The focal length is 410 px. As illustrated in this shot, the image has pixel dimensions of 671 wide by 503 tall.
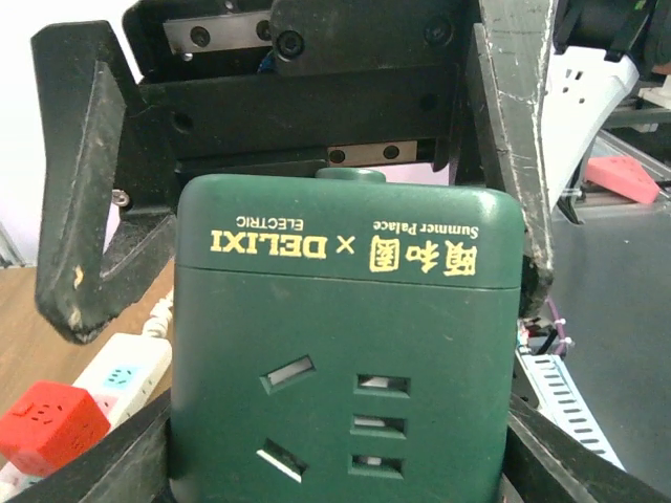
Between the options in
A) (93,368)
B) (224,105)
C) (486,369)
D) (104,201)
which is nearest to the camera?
(486,369)

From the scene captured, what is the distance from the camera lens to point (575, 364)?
1.565 feet

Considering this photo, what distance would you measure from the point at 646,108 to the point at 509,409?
1.367 meters

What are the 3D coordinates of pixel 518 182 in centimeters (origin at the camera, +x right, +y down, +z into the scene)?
(3.5, -1.4, 7.8)

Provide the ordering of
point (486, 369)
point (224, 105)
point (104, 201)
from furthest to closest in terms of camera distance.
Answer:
1. point (224, 105)
2. point (104, 201)
3. point (486, 369)

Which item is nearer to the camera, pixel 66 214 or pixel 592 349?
pixel 66 214

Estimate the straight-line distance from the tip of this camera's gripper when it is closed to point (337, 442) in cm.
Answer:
3.1

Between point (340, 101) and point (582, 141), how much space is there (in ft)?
1.113

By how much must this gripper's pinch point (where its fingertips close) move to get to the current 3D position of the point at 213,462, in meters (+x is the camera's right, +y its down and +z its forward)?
(-0.020, 0.000, -0.029)

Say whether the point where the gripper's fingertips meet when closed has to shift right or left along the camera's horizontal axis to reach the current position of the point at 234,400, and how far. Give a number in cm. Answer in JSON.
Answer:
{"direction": "left", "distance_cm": 1.7}

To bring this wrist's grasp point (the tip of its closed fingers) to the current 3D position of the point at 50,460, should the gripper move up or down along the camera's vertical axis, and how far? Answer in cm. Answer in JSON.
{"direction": "down", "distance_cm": 14.1}

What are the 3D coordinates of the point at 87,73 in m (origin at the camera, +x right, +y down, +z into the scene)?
(-0.057, -0.042, 0.095)

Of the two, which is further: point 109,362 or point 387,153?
point 109,362

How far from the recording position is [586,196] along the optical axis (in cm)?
77.2

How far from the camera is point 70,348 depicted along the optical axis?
1.776 feet

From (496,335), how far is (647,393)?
0.511 meters

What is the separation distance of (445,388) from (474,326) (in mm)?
11

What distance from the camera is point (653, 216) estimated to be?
2.330 feet

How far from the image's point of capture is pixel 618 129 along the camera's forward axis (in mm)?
1100

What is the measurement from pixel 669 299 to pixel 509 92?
2.076ft

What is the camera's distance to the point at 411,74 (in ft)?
0.367

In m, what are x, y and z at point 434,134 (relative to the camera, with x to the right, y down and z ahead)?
(0.031, -0.037, 0.126)

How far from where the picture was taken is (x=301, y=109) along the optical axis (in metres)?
0.120

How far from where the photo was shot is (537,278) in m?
0.073

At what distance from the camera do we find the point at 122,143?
11.3 centimetres

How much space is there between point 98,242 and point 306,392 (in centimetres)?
5.4

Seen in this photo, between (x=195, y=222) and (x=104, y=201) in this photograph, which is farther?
(x=104, y=201)
